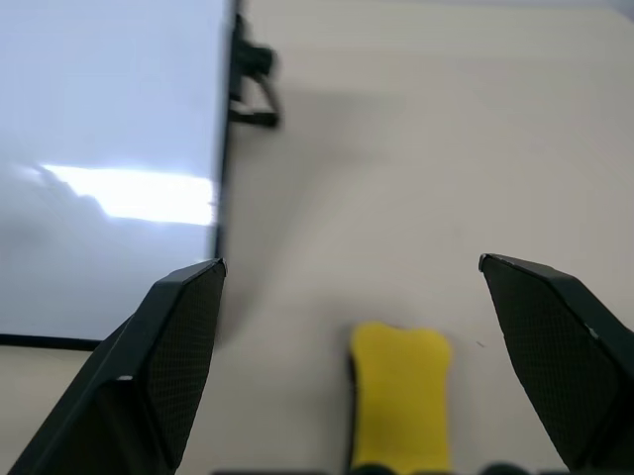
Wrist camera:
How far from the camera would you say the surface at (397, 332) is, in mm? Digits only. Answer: 164
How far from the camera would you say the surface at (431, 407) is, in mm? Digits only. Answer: 147
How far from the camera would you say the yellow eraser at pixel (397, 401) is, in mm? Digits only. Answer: 148
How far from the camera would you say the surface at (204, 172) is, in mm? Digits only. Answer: 164
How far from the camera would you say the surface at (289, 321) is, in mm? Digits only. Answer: 176
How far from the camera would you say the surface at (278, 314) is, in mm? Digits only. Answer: 178
